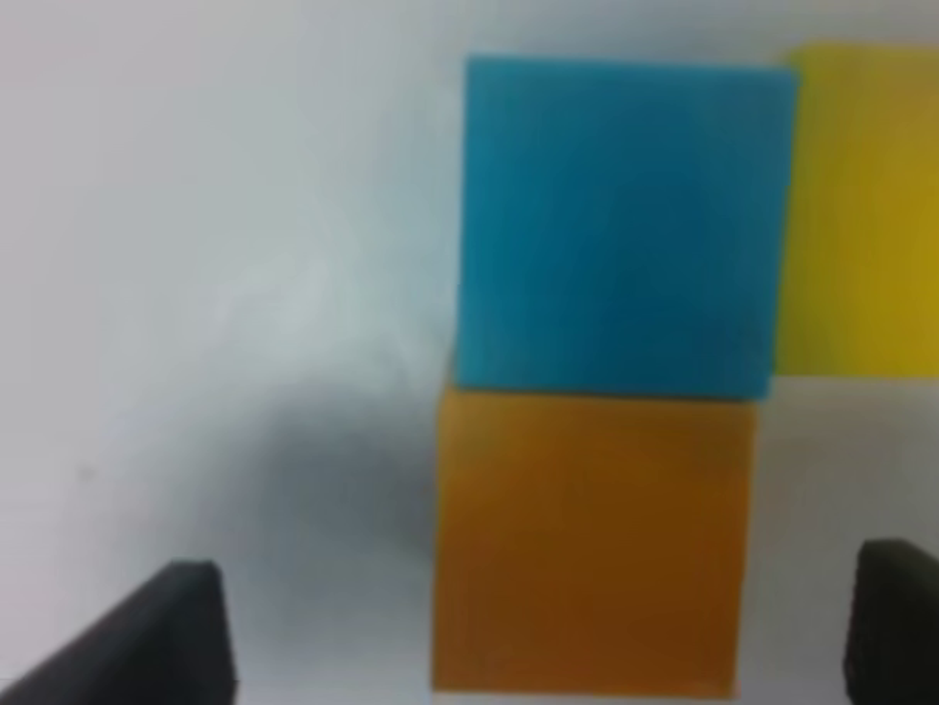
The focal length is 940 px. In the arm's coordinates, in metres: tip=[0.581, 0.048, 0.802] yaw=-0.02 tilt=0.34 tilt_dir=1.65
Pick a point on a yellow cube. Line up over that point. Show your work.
Yellow cube: at (887, 211)
Spot straight below the gripper: (516, 594)
Error right in the image ≈ 0.049 m
Error up in the image ≈ 0.049 m
Image right, in the arm's axes = (cos(yaw), sin(yaw)) = (cos(-0.02), sin(-0.02)) = (1.000, -0.020)
Image up, in the arm's axes = (-sin(yaw), cos(yaw)) = (0.020, 1.000)
Move = error right × image right + error up × image up = 0.049 × (1.000, -0.020) + 0.049 × (0.020, 1.000) = (0.050, 0.048) m
Target = tip + move = (0.581, 0.048) + (0.050, 0.048) = (0.631, 0.096) m
Length of the move = √(0.050² + 0.048²) = 0.069 m
Lined up to begin with (within 0.02 m)? 0.069 ≥ 0.02, so no
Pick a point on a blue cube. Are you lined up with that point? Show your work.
Blue cube: at (620, 228)
Spot straight below the gripper: (516, 594)
Error right in the image ≈ 0.012 m
Error up in the image ≈ 0.046 m
Image right, in the arm's axes = (cos(yaw), sin(yaw)) = (cos(-0.02), sin(-0.02)) = (1.000, -0.020)
Image up, in the arm's axes = (-sin(yaw), cos(yaw)) = (0.020, 1.000)
Move = error right × image right + error up × image up = 0.012 × (1.000, -0.020) + 0.046 × (0.020, 1.000) = (0.013, 0.046) m
Target = tip + move = (0.581, 0.048) + (0.013, 0.046) = (0.594, 0.094) m
Length of the move = √(0.013² + 0.046²) = 0.048 m
Lined up (within 0.02 m)? 0.048 ≥ 0.02, so no
